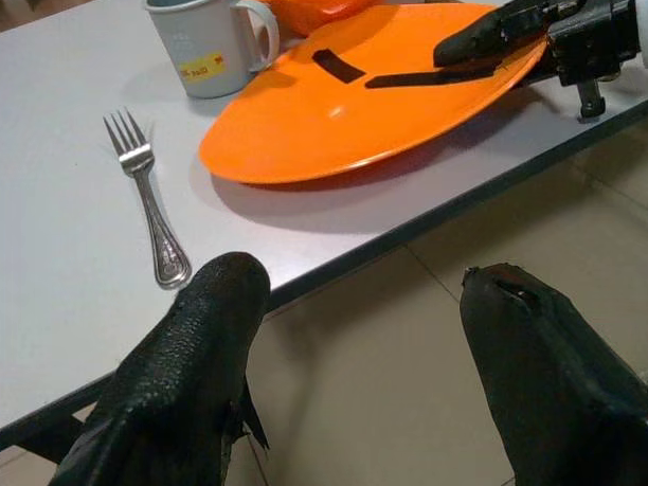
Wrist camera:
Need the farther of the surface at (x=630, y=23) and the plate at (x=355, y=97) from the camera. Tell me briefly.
The plate at (x=355, y=97), it's more distant.
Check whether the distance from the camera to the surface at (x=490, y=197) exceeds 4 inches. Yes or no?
yes
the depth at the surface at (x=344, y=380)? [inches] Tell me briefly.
33.8 inches.
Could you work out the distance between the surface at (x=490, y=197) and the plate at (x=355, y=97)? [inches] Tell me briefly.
5.2 inches
